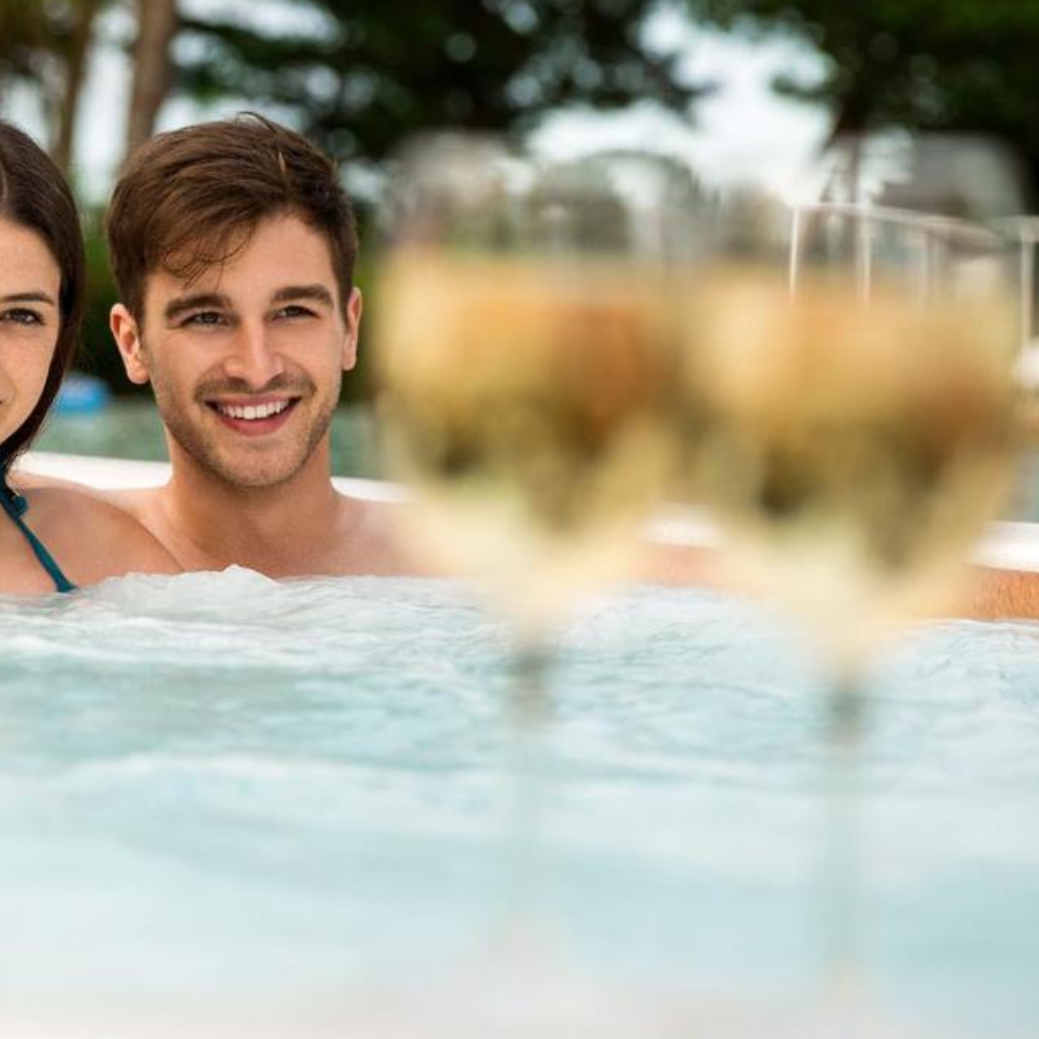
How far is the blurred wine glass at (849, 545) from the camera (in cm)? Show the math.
Endpoints: (812, 202), (849, 989)
Physical size ≈ 26.0 cm
Apparent size = √((849 - 812)² + (989 - 202)²) = 788 px
Focal length ≈ 2080 px
Distance = focal length × physical size / apparent size = 2080 × 26.0 / 788 = 68.6 cm
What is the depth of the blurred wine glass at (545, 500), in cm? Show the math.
Endpoints: (524, 159), (524, 961)
Physical size ≈ 27.4 cm
Apparent size = 961 - 159 = 802 px
Distance = focal length × physical size / apparent size = 2080 × 27.4 / 802 = 71.1 cm
